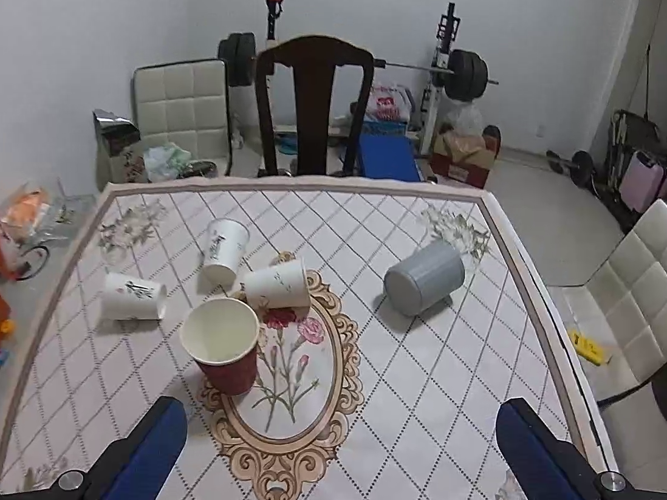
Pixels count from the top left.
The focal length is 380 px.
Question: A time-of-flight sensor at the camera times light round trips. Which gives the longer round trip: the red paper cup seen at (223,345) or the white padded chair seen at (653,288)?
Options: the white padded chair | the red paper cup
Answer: the white padded chair

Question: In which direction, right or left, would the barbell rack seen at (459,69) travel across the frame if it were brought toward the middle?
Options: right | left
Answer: left

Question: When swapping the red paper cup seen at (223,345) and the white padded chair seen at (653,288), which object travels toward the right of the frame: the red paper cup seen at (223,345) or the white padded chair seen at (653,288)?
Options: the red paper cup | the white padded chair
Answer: the red paper cup

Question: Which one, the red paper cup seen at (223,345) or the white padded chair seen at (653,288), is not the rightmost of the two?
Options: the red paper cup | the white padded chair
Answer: the red paper cup

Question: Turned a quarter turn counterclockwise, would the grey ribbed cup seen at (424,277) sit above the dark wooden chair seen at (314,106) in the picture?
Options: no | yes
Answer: yes

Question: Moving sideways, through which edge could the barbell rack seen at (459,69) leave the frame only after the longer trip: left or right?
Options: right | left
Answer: left

